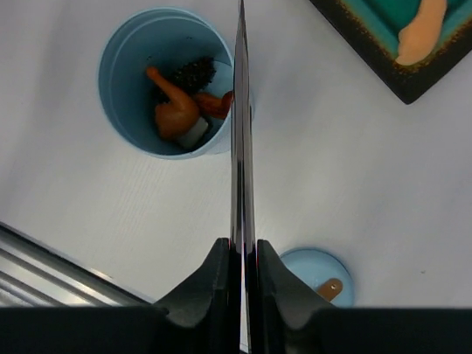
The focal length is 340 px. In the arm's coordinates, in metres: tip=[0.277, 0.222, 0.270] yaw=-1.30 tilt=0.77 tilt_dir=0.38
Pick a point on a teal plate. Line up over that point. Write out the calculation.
Teal plate: at (370, 17)
Going straight down, the gripper lands at: (268, 195)
Offset right in the image: about 0.106 m
Offset up in the image: about 0.187 m
Image right, in the arm's axes = (cos(yaw), sin(yaw)) = (cos(-1.30), sin(-1.30)) = (0.267, -0.964)
Image up, in the arm's axes = (-sin(yaw), cos(yaw)) = (0.964, 0.267)
Move = offset right * image right + offset up * image up = 0.106 * (0.267, -0.964) + 0.187 * (0.964, 0.267) = (0.209, -0.052) m
Target = tip + move = (0.277, 0.222) + (0.209, -0.052) = (0.486, 0.170) m
Distance to move = sqrt(0.209^2 + (-0.052)^2) = 0.215 m
Lined up before the move (within 0.02 m)? 0.215 >= 0.02, so no
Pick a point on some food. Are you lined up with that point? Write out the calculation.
Food: at (418, 38)
Going straight down, the gripper lands at: (268, 195)
Offset right in the image: about 0.152 m
Offset up in the image: about 0.161 m
Image right, in the arm's axes = (cos(yaw), sin(yaw)) = (cos(-1.30), sin(-1.30)) = (0.267, -0.964)
Image up, in the arm's axes = (-sin(yaw), cos(yaw)) = (0.964, 0.267)
Move = offset right * image right + offset up * image up = 0.152 * (0.267, -0.964) + 0.161 * (0.964, 0.267) = (0.196, -0.104) m
Target = tip + move = (0.277, 0.222) + (0.196, -0.104) = (0.473, 0.118) m
Distance to move = sqrt(0.196^2 + (-0.104)^2) = 0.222 m
Lined up (within 0.02 m)? 0.222 >= 0.02, so no
